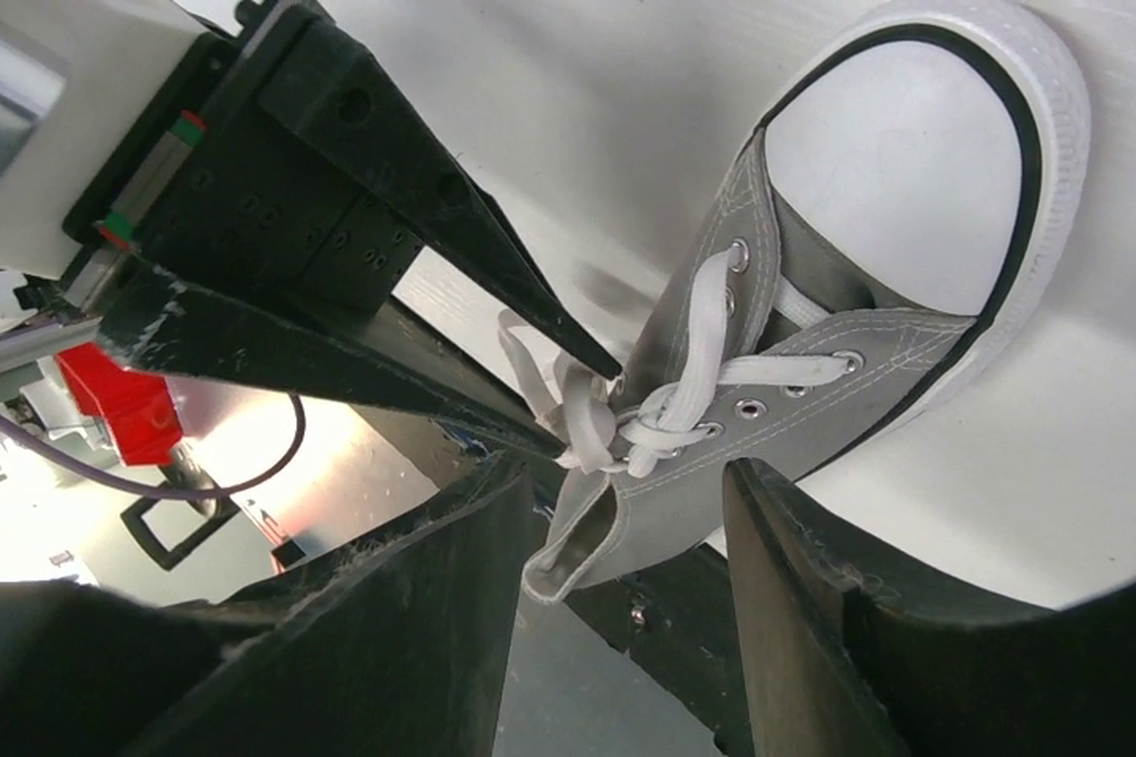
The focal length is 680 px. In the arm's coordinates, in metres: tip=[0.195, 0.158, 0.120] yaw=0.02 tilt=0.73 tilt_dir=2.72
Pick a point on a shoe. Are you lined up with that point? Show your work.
Shoe: pixel (857, 284)
Spot straight below the gripper: (760, 354)
Gap right in the picture ~ 0.019 m
Gap up in the picture ~ 0.024 m
Picture right, in the arm's axes = (cos(yaw), sin(yaw)) = (cos(0.02), sin(0.02)) = (1.000, 0.020)
Picture up, in the arm's axes = (-sin(yaw), cos(yaw)) = (-0.020, 1.000)
Move = gap right * picture right + gap up * picture up = 0.019 * (1.000, 0.020) + 0.024 * (-0.020, 1.000) = (0.019, 0.024) m
New position = tip + move = (0.195, 0.158) + (0.019, 0.024) = (0.214, 0.182) m
Distance to move = sqrt(0.019**2 + 0.024**2) = 0.031 m
Lined up (within 0.02 m)? 0.031 >= 0.02, so no
